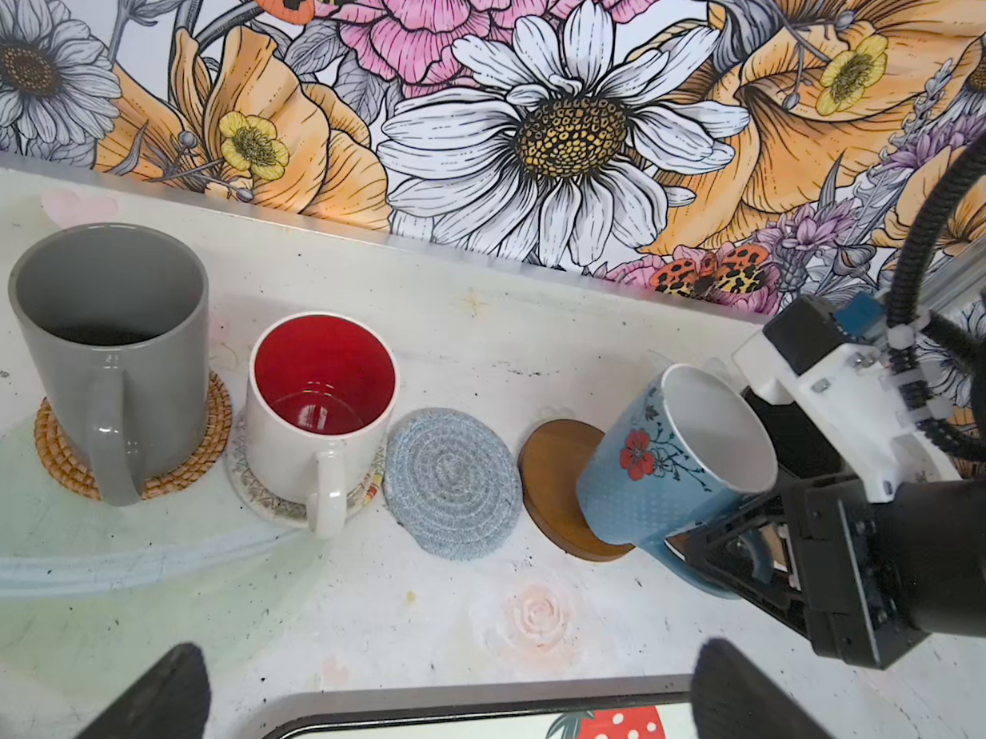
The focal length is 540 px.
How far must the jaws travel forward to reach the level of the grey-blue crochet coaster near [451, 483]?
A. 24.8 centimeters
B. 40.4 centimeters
A
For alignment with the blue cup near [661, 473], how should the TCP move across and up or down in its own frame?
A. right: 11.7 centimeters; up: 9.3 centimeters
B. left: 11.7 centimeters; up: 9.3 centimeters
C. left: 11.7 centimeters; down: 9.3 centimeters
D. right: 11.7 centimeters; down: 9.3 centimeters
D
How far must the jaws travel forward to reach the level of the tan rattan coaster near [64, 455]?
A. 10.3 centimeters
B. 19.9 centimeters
B
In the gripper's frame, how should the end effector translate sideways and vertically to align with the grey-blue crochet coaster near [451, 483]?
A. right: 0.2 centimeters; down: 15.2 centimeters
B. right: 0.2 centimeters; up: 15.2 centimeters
A
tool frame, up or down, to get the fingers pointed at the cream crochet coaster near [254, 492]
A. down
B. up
A
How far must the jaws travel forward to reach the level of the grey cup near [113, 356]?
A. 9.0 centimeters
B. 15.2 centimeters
B
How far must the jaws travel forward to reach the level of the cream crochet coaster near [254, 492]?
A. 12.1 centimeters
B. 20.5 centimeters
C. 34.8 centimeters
B
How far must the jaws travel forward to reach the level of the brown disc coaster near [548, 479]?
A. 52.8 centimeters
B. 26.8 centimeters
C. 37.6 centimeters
B
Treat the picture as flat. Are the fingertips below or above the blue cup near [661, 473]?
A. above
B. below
B
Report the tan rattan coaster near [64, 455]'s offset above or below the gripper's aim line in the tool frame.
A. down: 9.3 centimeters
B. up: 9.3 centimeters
A
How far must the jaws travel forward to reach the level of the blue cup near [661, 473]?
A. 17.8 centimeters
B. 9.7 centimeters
A
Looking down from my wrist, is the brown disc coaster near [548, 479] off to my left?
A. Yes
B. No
B
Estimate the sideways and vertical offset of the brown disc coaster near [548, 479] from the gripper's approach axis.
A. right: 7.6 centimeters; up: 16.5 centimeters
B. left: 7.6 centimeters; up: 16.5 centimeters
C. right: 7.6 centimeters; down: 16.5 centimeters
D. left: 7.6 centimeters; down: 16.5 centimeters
C
